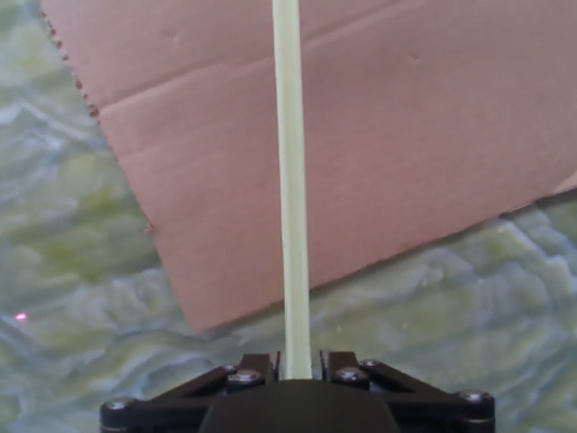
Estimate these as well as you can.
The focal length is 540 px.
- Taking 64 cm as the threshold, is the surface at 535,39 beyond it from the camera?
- No.
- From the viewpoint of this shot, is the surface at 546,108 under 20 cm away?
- No.
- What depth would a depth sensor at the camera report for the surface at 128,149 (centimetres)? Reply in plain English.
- The depth of the surface at 128,149 is 32.8 cm.
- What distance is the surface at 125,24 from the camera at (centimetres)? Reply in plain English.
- Seen from the camera, the surface at 125,24 lies at a depth of 30.9 cm.
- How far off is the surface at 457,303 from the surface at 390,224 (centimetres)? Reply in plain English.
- The distance of the surface at 390,224 from the surface at 457,303 is about 7.7 cm.
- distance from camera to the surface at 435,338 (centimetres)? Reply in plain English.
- The distance from the camera to the surface at 435,338 is 37.2 cm.
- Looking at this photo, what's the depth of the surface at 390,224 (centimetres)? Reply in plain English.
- Looking through the camera, the surface at 390,224 is about 34.2 cm away.
